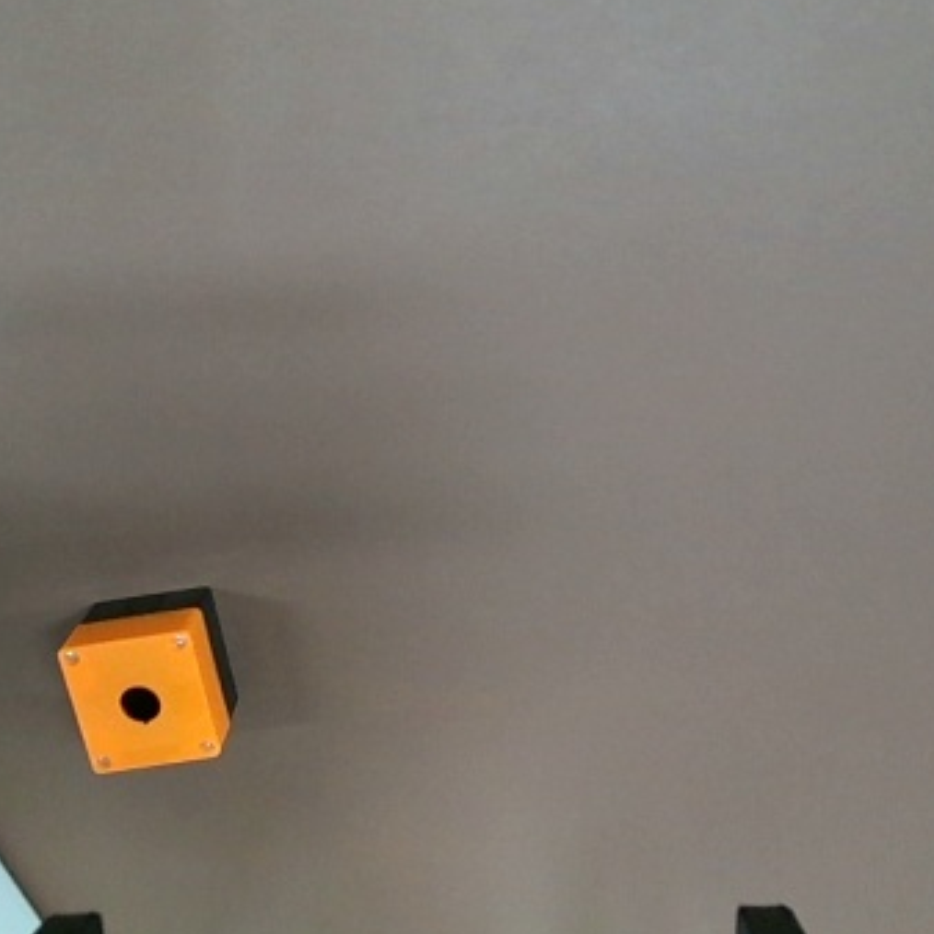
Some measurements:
(1) Is the breadth of the orange box smaller than 1 in?
Solution: No.
(2) How far does the camera sit from the orange box? Report lengths in inches. Just the number.
Solution: 22
